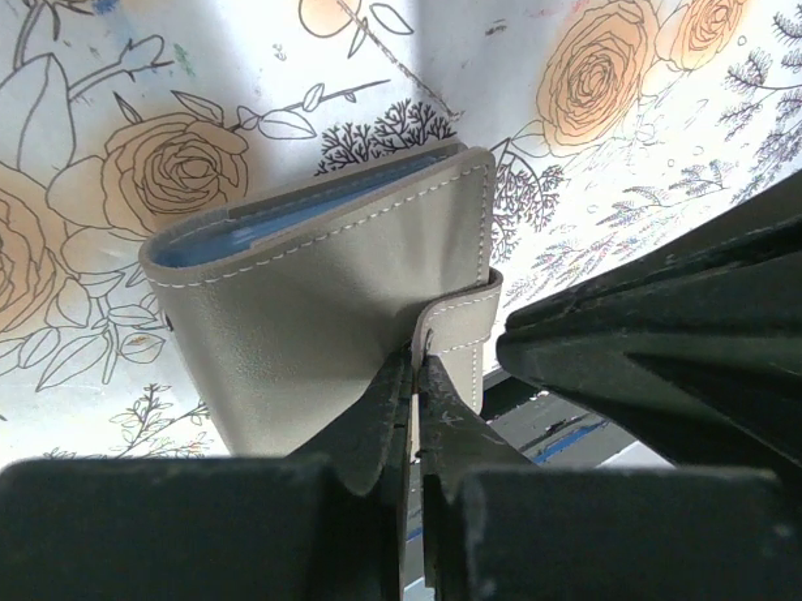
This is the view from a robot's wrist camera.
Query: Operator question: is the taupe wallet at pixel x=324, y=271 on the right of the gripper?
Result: No.
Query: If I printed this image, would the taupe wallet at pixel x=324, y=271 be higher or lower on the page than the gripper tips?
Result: Higher.
